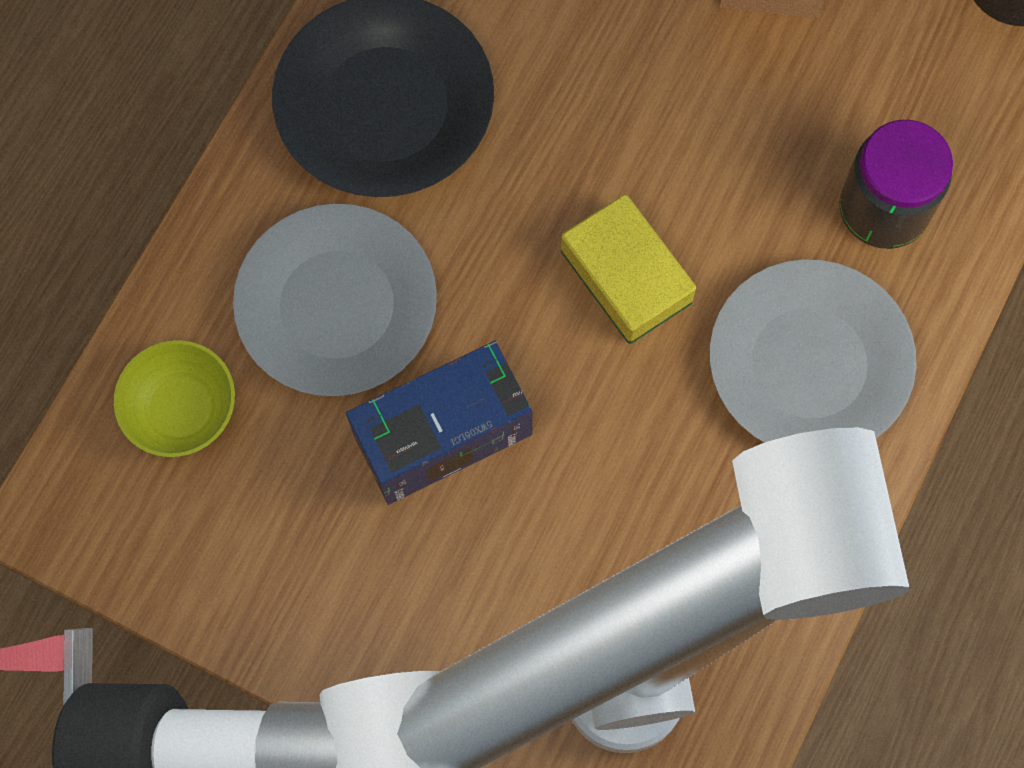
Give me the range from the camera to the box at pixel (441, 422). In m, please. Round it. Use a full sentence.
The box at pixel (441, 422) appears at a camera distance of 1.4 m.

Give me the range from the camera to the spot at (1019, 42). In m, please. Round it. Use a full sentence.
The spot at (1019, 42) appears at a camera distance of 1.6 m.

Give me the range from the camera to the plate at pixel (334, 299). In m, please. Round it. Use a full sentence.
The plate at pixel (334, 299) appears at a camera distance of 1.5 m.

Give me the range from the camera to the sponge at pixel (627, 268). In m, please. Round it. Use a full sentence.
The sponge at pixel (627, 268) appears at a camera distance of 1.5 m.

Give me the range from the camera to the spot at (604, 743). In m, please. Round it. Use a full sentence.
The spot at (604, 743) appears at a camera distance of 1.4 m.

